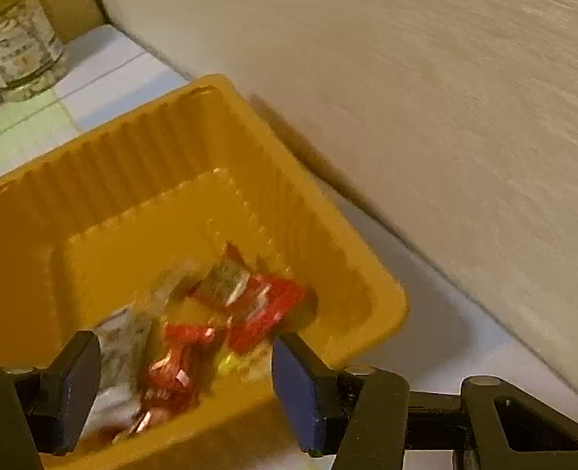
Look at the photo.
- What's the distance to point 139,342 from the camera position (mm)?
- 316 mm.
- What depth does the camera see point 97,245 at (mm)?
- 414 mm.
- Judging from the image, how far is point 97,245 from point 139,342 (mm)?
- 126 mm.
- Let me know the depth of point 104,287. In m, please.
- 0.383 m.
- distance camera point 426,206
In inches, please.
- 12.1 in.
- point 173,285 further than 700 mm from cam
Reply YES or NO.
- NO.
